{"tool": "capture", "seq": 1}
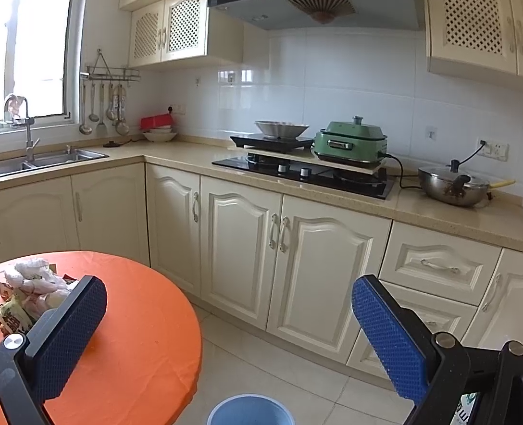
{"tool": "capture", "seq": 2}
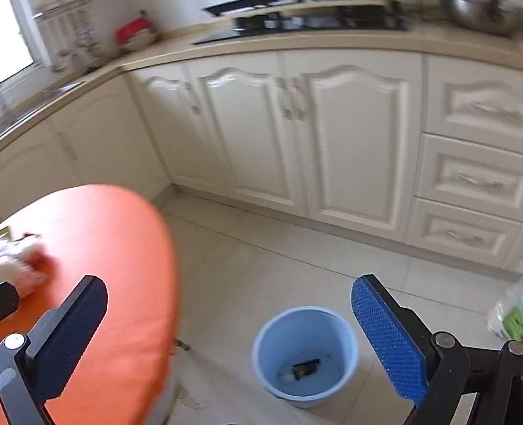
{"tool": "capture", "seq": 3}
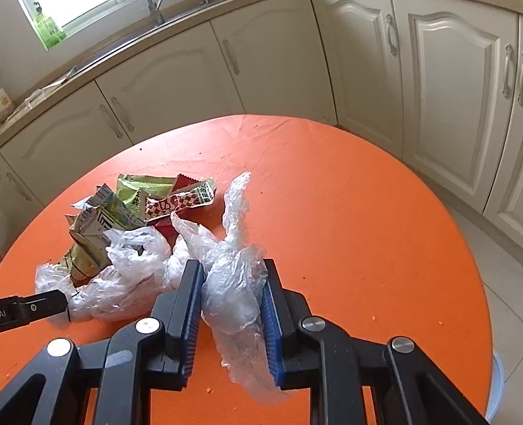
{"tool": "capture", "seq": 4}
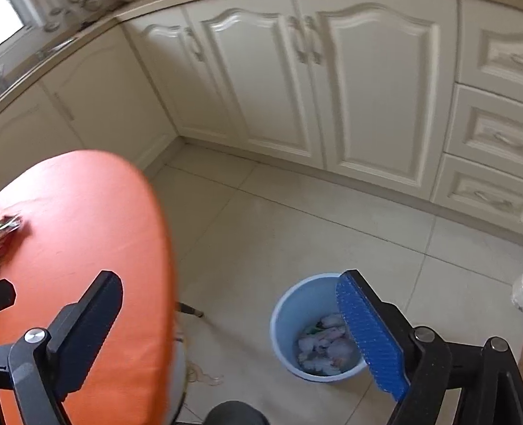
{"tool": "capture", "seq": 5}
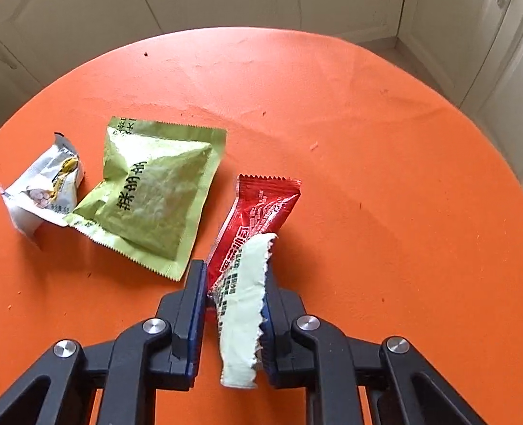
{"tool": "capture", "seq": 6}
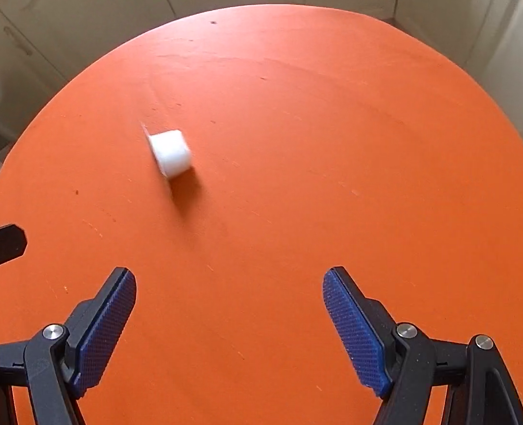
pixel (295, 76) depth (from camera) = 19.4 cm
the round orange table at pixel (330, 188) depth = 16.9 cm
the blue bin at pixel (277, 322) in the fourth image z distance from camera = 58.8 cm
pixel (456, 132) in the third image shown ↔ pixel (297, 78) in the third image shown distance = 60.5 cm
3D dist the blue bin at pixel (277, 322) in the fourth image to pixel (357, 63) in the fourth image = 60.9 cm
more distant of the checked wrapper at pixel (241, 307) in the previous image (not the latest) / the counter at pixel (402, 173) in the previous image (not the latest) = the counter
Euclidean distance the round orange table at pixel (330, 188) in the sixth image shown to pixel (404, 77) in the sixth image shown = 10.6 cm
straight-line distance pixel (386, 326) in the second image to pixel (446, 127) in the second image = 69.3 cm
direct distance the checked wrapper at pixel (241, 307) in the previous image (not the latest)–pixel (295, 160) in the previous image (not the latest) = 7.6 cm
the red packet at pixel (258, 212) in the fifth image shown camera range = 11.6 cm
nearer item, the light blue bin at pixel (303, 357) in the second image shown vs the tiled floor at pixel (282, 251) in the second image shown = the light blue bin
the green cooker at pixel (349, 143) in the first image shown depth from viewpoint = 92.5 cm
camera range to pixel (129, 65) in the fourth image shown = 98.9 cm
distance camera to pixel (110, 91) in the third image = 76.3 cm
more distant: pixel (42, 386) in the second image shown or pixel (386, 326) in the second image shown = pixel (386, 326) in the second image shown
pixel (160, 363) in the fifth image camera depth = 6.6 cm
